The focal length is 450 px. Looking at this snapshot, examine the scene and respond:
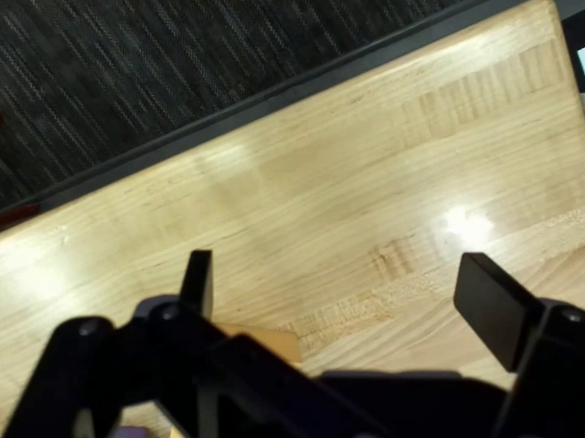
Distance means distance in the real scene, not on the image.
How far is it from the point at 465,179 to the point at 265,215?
13.0 centimetres

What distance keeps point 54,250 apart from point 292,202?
0.532 ft

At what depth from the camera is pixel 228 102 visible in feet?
3.989

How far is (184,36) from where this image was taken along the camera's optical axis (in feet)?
3.819

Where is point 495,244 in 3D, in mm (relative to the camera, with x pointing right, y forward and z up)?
(132, 306, -17)

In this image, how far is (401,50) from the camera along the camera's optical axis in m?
1.220

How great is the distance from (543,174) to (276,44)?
1.013m

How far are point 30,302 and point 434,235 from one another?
10.91 inches

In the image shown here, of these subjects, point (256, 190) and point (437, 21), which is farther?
point (437, 21)

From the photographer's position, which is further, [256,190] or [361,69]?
[361,69]

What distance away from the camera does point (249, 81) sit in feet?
3.960

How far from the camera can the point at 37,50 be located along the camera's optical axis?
3.752 ft

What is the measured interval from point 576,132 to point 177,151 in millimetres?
1080

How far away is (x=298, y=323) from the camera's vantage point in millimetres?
312

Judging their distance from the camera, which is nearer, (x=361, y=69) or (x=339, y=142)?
(x=339, y=142)

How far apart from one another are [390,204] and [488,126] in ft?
0.244

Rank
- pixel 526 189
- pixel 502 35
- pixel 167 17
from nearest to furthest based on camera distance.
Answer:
pixel 502 35
pixel 526 189
pixel 167 17

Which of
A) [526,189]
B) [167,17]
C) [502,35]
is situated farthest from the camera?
[167,17]

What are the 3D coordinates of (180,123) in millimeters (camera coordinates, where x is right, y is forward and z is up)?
(-313, 1219, 265)

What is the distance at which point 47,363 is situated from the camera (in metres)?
0.089

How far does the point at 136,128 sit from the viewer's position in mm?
1213

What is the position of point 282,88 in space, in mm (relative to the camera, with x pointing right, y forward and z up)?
(-29, 1214, 355)

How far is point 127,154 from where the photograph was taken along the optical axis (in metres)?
1.226
